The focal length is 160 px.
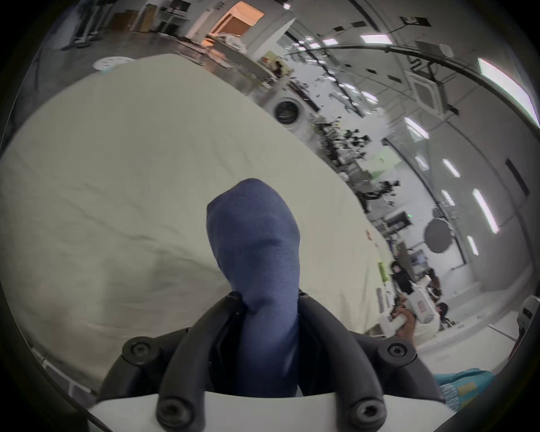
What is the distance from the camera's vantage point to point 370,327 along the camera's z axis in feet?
1.721

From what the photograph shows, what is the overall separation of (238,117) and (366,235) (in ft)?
3.636

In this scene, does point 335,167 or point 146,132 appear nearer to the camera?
point 146,132

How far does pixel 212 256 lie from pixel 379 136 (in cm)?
843.6

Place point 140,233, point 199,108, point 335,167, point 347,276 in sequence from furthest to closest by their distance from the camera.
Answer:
point 335,167
point 347,276
point 199,108
point 140,233

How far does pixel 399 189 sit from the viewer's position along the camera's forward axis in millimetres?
3936

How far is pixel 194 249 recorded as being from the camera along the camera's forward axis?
8.60 inches

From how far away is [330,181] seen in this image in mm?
968

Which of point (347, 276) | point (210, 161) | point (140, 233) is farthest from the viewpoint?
point (347, 276)

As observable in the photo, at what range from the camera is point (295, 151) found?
0.786 m

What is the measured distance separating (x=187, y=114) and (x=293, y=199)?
0.400m

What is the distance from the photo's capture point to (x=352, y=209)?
1075mm

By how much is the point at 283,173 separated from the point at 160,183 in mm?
409

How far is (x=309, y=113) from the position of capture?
6.011 ft

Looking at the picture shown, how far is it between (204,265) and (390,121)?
8498 mm

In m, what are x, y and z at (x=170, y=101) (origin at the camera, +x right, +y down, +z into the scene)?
(-0.267, -0.306, 0.309)

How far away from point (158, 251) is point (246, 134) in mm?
465

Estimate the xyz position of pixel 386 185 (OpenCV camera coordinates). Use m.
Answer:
(3.396, -0.899, 3.912)

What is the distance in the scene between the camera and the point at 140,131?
0.714ft

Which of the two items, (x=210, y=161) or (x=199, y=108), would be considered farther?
(x=199, y=108)

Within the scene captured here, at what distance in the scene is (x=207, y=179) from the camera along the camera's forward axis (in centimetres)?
29.7

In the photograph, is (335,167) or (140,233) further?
(335,167)

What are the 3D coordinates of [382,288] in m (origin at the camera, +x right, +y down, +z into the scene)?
(0.754, 0.492, 0.853)
